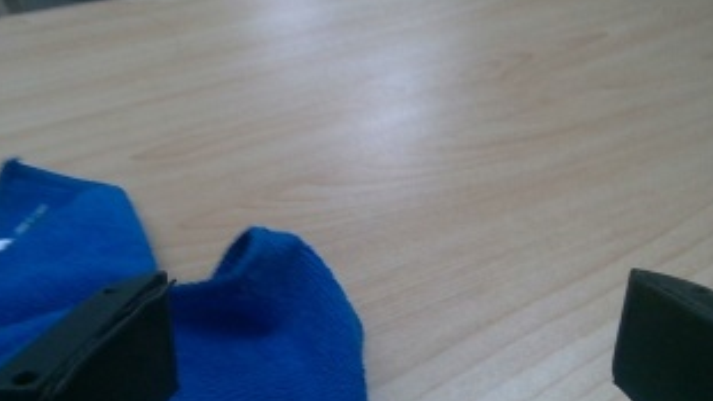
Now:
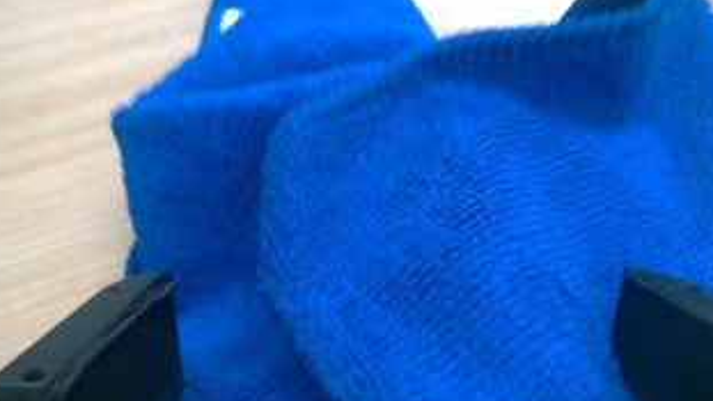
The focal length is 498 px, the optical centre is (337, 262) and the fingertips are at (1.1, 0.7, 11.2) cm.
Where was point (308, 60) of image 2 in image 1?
[30, 303]
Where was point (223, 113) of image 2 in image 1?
out of view
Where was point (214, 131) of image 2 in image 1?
out of view
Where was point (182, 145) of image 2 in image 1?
out of view
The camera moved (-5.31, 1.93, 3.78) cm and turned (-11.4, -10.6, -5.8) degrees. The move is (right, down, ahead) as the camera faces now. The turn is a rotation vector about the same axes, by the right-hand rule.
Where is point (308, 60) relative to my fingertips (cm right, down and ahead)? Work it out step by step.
Same point in image 1: (30, 303)
Lens distortion: small
With the camera's turn undone = (30, 303) rotated by (11.4, 10.6, 5.8) degrees = (146, 180)
Parallax in x = 146 - 308 = -162 px
Pixels from centre = 146 - 337 = -191 px
Depth = (focal length · move right - pixels from centre · move ahead) / parallax = (498 · (-5.31) - (-191) · 3.78) / (-162) = (-2644.38 - (-721.98)) / (-162) = -1922.4 / (-162) = 11.9 cm
Right of the camera = (x - centre x) · depth / focal length = (308 - 337) · 11.9 / 498 = -0.7 cm
Down from the camera = (y - centre y) · depth / focal length = (60 - 262) · 11.9 / 498 = -4.8 cm
From the fingertips = (right, down, depth) - fingertips = (-0.7, -4.8, 11.9) - (1.1, 0.7, 11.2) = (-1.8, -5.5, 0.7) cm
Between the fingers? no
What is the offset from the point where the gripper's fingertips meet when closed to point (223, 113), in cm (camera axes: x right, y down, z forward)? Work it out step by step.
Same point in image 1: out of view, so can't triangulate
Depth by eye ≈ 10.5 cm
Right of the camera = (x - centre x) · depth / focal length = (223 - 337) · 10.5 / 498 = -2.4 cm
Down from the camera = (y - centre y) · depth / focal length = (113 - 262) · 10.5 / 498 = -3.1 cm
From the fingertips = (right, down, depth) - fingertips = (-2.4, -3.1, 10.5) - (1.1, 0.7, 11.2) = (-3.5, -3.8, -0.7) cm
Between the fingers? no
